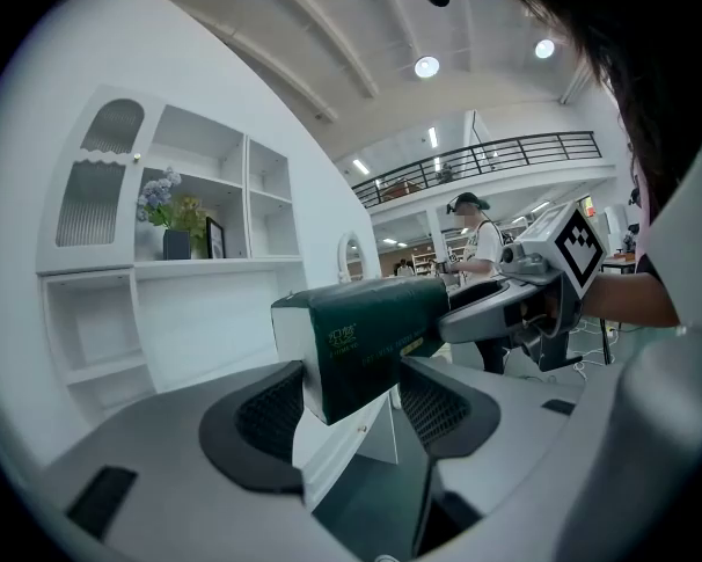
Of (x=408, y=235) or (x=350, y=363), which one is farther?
(x=408, y=235)

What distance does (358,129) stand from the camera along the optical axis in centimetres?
405.0

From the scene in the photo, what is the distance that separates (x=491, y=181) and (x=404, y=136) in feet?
9.349

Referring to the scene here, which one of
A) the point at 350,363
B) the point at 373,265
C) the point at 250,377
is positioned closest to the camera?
the point at 250,377

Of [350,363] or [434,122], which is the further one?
[434,122]

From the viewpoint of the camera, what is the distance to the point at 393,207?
4.158 m

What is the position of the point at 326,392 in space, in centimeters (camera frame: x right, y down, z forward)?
(-1.5, 6.7, 9.5)

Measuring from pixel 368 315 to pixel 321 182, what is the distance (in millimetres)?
1822

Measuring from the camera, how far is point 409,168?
422.4cm

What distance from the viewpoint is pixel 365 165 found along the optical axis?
5159 millimetres

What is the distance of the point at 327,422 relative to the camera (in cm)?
9.6

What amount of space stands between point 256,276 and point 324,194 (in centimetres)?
114.6

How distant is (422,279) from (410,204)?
4.496 metres

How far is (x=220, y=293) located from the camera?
2.310 ft

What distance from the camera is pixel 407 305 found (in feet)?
0.417

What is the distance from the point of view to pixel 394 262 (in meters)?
6.489

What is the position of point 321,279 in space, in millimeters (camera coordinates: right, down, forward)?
(-231, -9, 1353)
